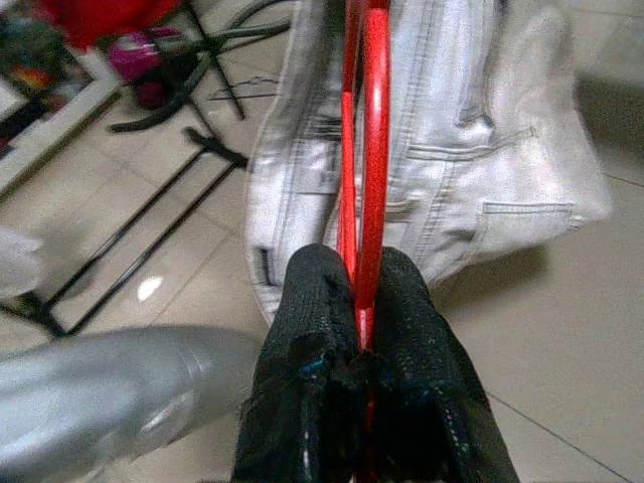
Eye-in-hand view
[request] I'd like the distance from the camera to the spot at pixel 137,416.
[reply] 0.301 metres.
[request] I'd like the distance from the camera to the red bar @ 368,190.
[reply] 0.065 metres.
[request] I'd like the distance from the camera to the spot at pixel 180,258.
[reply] 1.057 metres.
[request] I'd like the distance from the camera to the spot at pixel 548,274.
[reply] 0.799 metres.
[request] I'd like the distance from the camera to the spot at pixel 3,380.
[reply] 0.257 metres.
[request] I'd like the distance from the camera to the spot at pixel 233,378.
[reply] 0.395 metres.
